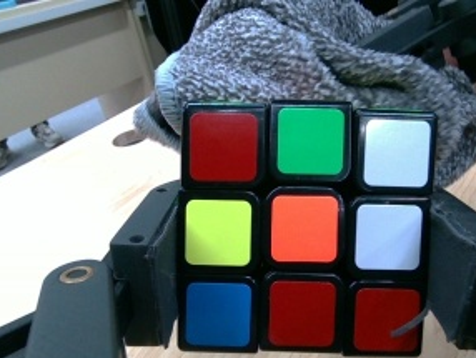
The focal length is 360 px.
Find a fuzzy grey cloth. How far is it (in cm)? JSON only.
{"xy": [268, 50], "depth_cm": 12.3}
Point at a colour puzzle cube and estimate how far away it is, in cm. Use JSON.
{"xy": [303, 210], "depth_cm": 8.6}
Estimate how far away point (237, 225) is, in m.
0.087
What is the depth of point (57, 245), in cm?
30.4
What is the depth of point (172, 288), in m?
0.084
